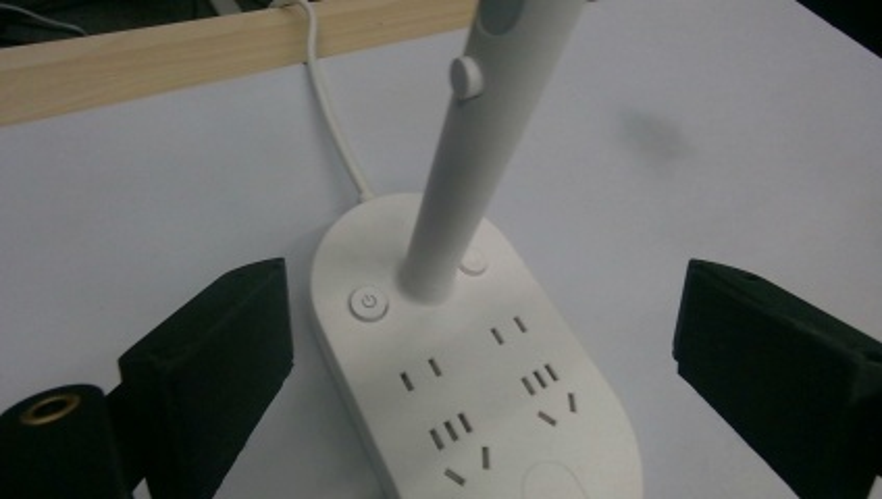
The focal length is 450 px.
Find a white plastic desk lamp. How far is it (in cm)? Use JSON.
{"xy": [491, 421], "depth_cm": 17.6}
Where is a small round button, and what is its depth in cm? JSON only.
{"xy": [369, 302], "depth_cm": 19.0}
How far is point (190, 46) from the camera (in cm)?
32.7
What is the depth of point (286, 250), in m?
0.233
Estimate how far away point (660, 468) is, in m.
0.213
